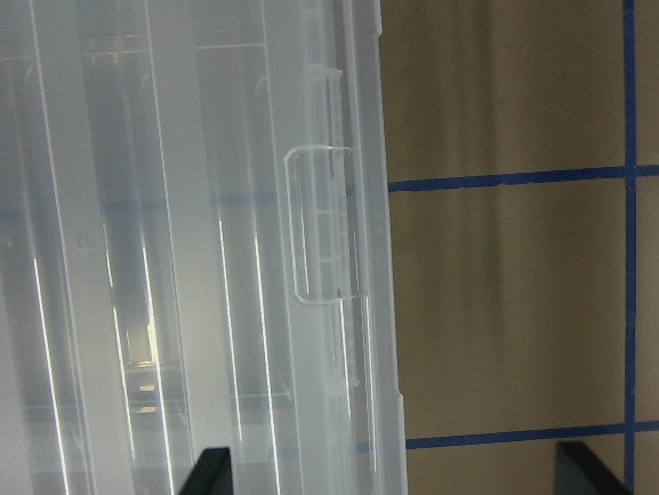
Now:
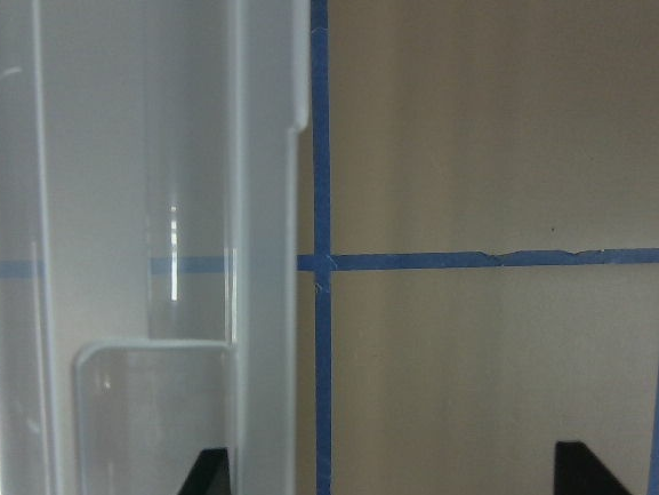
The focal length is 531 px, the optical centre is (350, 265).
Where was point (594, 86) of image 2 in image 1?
out of view
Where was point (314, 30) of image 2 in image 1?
[626, 11]
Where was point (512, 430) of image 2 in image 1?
out of view
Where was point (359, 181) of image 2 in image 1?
[656, 112]
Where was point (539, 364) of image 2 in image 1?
out of view
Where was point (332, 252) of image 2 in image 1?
[637, 163]
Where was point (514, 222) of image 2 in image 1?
out of view
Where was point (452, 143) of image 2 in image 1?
out of view
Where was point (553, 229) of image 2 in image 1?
out of view
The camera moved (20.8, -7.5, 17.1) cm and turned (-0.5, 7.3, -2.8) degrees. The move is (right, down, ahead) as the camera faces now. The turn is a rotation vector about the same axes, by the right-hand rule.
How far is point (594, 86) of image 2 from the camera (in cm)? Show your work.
Match in image 1: out of view, so can't triangulate
Depth ~ 33.4 cm
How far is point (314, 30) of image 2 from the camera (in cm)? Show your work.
Match in image 1: (626, 11)
Lens distortion: small
Without the rotation = (626, 11) rotated by (0.5, -7.3, 2.8) degrees = (557, 31)
Shift in x = 557 - 314 = 243 px
Pixels from centre = 557 - 350 = 207 px
Depth = (focal length * move right - pixels from centre * move ahead) / shift = (531 * 20.8 - 207 * 17.1) / 243 = (11044.8 - 3539.7) / 243 = 7505.1 / 243 = 30.9 cm
